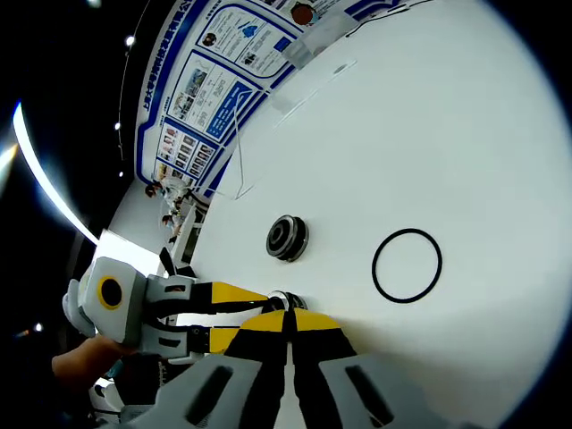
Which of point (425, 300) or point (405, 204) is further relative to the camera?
point (405, 204)

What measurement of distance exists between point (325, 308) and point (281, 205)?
0.15m

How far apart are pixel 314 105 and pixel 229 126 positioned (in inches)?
96.85

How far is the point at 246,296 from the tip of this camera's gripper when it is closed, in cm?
4.0

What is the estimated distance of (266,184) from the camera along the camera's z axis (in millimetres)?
315

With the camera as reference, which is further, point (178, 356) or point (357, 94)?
point (357, 94)

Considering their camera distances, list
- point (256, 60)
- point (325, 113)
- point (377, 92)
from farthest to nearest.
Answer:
1. point (256, 60)
2. point (325, 113)
3. point (377, 92)

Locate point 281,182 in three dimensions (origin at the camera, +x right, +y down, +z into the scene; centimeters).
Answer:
(-1.3, -5.6, 27.1)

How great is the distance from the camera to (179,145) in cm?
261.7

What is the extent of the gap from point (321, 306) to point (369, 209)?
0.08 m

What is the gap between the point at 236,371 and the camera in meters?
0.05

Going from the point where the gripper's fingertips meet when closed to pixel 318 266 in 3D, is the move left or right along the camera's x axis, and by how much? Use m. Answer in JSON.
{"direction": "right", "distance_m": 0.019}

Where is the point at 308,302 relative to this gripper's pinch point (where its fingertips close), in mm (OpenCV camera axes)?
(11, 1, 11)

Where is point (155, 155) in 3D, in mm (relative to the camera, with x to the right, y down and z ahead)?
(-2560, -1270, 2790)

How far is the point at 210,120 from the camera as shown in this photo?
2228 mm

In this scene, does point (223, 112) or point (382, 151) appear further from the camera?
point (223, 112)

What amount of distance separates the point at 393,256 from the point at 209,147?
3155 millimetres

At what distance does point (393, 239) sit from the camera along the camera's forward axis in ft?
0.34

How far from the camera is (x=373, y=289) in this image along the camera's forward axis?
0.331 feet

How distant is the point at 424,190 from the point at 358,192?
0.184 ft

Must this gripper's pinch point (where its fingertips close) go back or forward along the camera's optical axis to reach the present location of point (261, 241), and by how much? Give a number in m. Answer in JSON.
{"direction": "forward", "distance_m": 0.116}

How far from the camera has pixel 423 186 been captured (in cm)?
9.9

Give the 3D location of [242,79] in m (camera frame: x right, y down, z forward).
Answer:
(-0.549, -1.662, 1.696)

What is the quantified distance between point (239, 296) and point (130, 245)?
454.7cm

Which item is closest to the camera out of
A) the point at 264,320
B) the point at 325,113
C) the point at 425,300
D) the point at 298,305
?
the point at 425,300

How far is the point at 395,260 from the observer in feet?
0.32

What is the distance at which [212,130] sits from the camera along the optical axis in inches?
93.69
